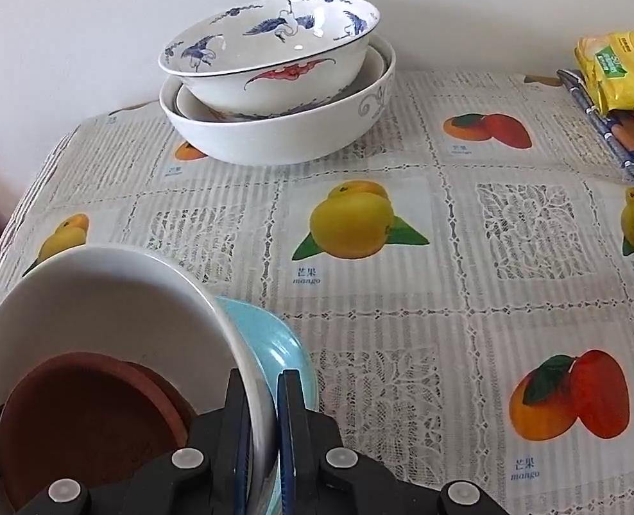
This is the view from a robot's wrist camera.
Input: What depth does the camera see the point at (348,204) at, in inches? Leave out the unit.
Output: 10.6
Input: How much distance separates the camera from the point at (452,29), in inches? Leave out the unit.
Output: 14.6
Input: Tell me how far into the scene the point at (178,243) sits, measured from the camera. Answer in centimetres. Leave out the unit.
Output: 27.6
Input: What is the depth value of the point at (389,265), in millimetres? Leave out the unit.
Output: 245
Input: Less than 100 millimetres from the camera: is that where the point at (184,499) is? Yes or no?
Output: yes
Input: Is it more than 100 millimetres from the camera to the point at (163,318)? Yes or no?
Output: yes
